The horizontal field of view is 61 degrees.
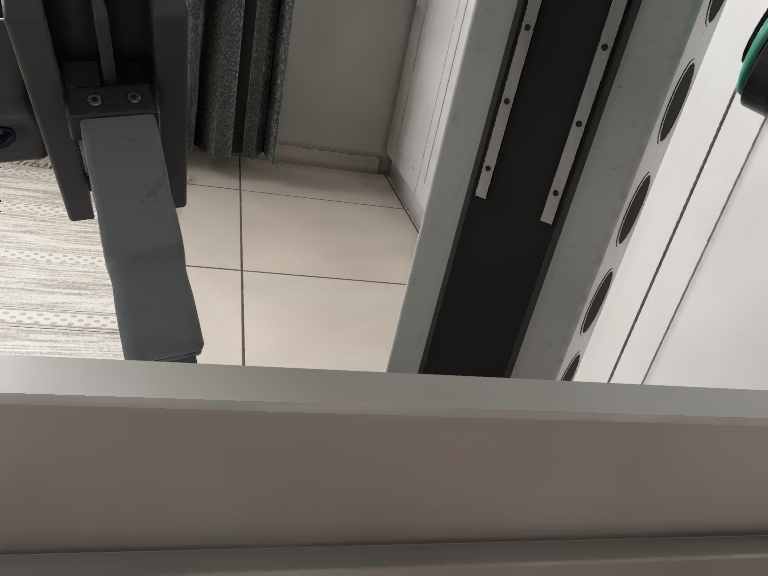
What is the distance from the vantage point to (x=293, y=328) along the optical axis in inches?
59.89

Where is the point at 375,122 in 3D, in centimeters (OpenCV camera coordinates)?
(-3.4, -65.8, 259.1)

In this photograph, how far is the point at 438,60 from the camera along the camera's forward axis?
2108 millimetres

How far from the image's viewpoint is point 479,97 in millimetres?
572

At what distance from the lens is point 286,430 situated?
0.476 ft

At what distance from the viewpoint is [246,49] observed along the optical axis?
223.6cm

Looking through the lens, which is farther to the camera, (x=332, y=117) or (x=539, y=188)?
(x=332, y=117)

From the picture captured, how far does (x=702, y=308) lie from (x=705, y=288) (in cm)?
2.8

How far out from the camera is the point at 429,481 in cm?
16.2

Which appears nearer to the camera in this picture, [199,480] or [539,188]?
[199,480]

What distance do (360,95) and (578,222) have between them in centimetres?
210.5

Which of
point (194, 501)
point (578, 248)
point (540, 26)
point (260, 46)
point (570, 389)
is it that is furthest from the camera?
point (260, 46)

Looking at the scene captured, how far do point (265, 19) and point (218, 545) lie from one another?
7.281 ft

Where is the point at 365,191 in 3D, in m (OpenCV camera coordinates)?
(-0.070, -0.366, 2.476)

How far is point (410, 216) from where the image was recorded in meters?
2.334

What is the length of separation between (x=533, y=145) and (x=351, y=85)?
81.42 inches

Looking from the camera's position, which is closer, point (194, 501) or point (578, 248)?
point (194, 501)

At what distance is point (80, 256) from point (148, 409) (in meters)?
1.634

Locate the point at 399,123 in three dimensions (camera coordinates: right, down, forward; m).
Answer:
(0.059, -0.628, 2.489)

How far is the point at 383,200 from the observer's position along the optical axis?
7.961 ft

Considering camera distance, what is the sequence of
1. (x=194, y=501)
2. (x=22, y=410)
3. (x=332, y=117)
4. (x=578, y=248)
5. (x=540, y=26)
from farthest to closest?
(x=332, y=117), (x=578, y=248), (x=540, y=26), (x=194, y=501), (x=22, y=410)

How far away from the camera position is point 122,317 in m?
0.177

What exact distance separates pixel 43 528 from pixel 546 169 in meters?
0.490
